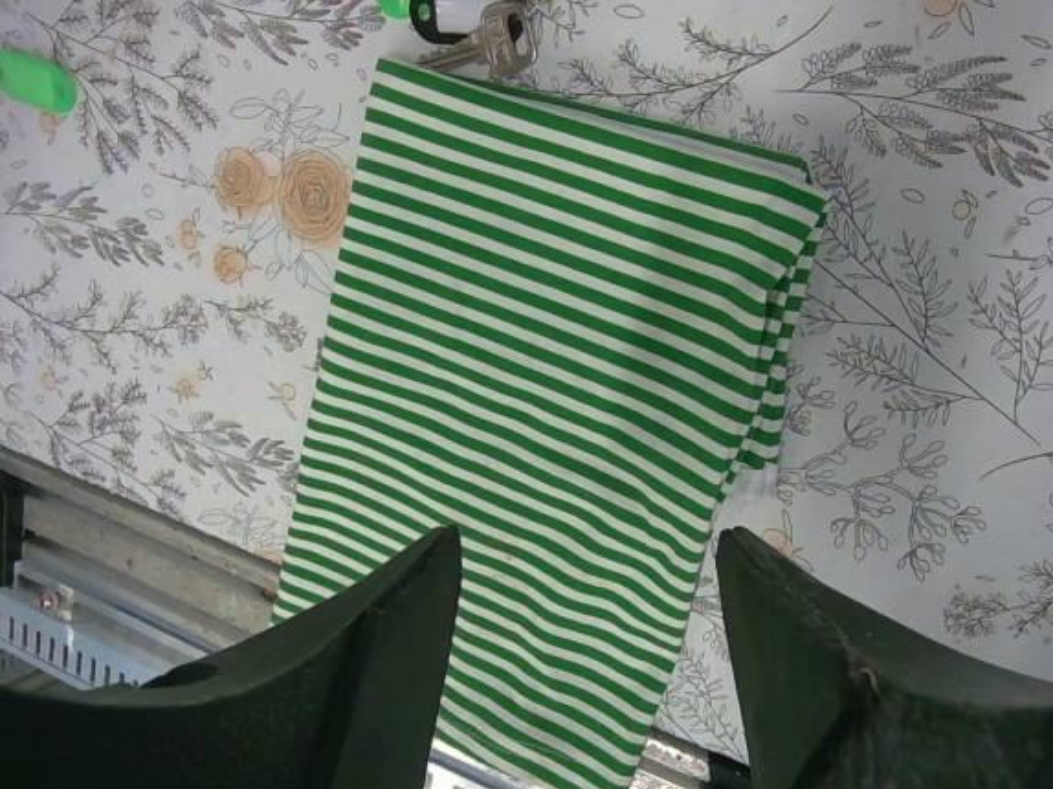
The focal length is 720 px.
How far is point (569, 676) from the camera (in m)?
0.31
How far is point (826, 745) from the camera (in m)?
0.08
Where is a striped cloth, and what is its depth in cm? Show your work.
Location: (569, 279)
Edge pixels: (480, 759), (604, 110)
Apparent size = √((604 − 480)² + (759 − 110)²) = 661 px
Physical size ≈ 28.0 cm
Depth = focal length × physical size ÷ apparent size = 720 × 28.0 ÷ 661 = 30.5 cm
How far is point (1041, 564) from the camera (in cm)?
25.7
